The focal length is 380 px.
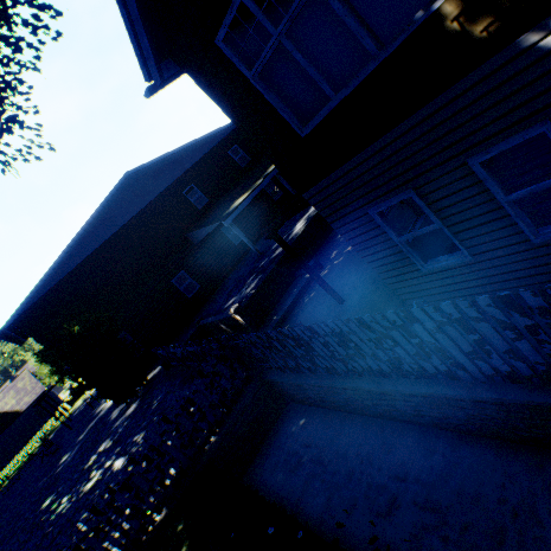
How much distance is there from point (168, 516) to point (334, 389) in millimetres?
4267

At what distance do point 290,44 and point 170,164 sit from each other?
2177 cm

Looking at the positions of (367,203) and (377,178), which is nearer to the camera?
(377,178)

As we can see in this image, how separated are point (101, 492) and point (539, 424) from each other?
12.6 metres

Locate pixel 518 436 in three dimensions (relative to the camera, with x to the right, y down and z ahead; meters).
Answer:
(2.85, 1.87, 4.51)

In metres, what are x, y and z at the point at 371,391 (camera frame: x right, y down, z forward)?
(1.51, 1.81, 6.04)

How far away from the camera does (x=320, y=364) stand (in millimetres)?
6706

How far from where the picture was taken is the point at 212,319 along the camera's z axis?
17.2 meters

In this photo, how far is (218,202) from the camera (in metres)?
26.1

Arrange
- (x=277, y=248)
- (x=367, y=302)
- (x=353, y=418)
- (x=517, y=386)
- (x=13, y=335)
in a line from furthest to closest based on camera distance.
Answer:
(x=13, y=335) > (x=277, y=248) > (x=367, y=302) > (x=353, y=418) > (x=517, y=386)

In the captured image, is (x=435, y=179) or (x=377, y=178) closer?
(x=435, y=179)

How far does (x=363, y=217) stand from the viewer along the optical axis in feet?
23.0

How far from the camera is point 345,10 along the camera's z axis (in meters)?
4.53

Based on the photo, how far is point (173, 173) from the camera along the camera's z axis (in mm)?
25309

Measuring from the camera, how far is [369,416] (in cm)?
695

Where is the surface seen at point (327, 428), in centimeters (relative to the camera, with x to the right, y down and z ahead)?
(104, 300, 764)

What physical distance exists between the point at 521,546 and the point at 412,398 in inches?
72.6

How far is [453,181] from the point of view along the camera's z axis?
5.41 meters

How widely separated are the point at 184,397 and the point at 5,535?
17.6 metres

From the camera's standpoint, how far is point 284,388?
28.8 ft

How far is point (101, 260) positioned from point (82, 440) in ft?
33.3

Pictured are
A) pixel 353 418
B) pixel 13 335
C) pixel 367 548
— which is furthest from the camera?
pixel 13 335

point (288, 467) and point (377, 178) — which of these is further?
point (288, 467)
